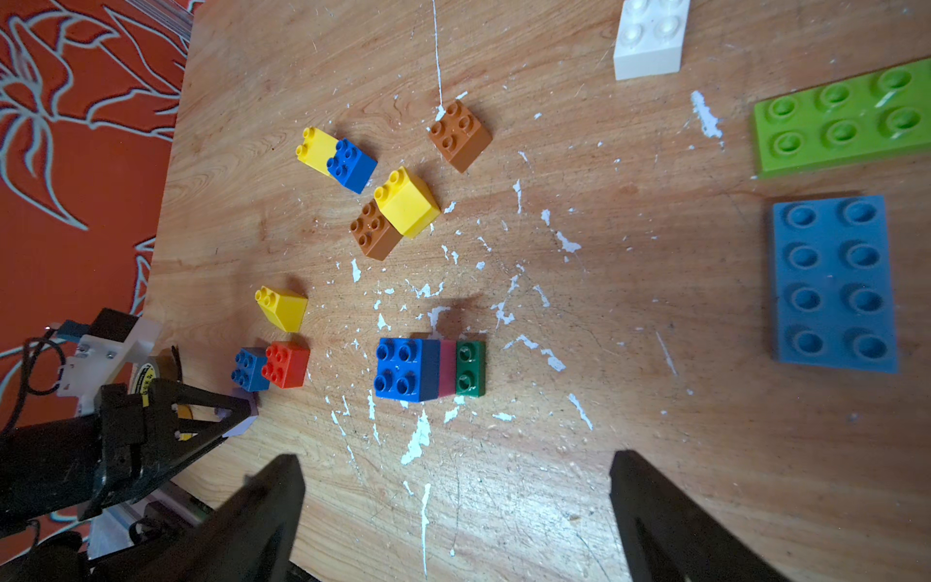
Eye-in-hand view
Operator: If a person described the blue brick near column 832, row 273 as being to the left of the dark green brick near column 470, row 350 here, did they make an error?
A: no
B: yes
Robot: B
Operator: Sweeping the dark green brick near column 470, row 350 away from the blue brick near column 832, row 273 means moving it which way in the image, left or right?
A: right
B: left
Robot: B
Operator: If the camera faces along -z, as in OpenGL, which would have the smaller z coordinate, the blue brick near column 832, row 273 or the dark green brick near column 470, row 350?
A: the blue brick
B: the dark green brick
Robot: B
